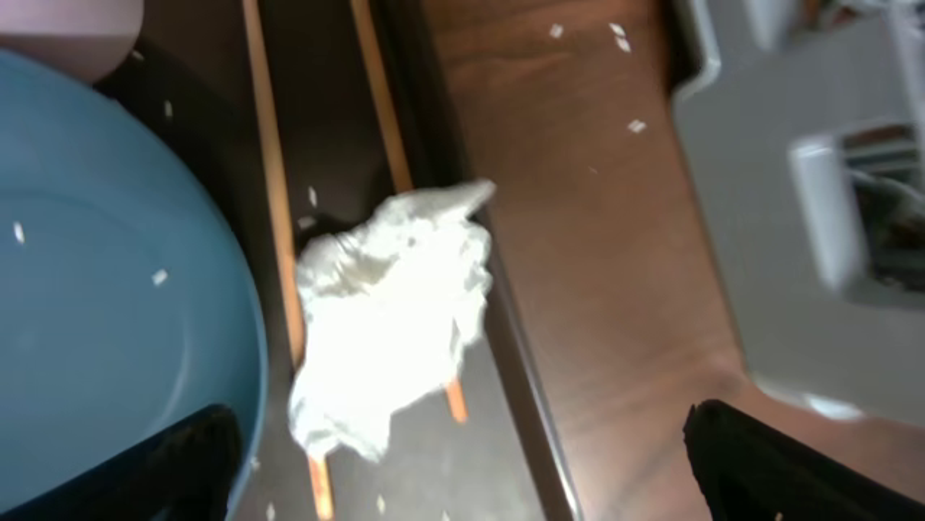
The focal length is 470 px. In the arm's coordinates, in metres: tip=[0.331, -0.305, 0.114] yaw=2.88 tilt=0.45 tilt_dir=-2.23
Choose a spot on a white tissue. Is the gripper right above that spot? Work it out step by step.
White tissue: at (393, 280)
Where the gripper would land: (420, 337)
Gap right in the picture ≈ -0.010 m
Gap up in the picture ≈ 0.023 m
Picture right, in the arm's axes = (cos(yaw), sin(yaw)) = (cos(2.88), sin(2.88)) = (-0.966, 0.259)
Picture up, in the arm's axes = (-sin(yaw), cos(yaw)) = (-0.259, -0.966)
Move = gap right * picture right + gap up * picture up = -0.010 * (-0.966, 0.259) + 0.023 * (-0.259, -0.966) = (0.004, -0.025) m
New position = tip + move = (0.331, -0.305) + (0.004, -0.025) = (0.335, -0.330) m
Distance to move = sqrt(0.004^2 + (-0.025)^2) = 0.025 m
Lined up (within 0.02 m)? 0.025 >= 0.02, so no
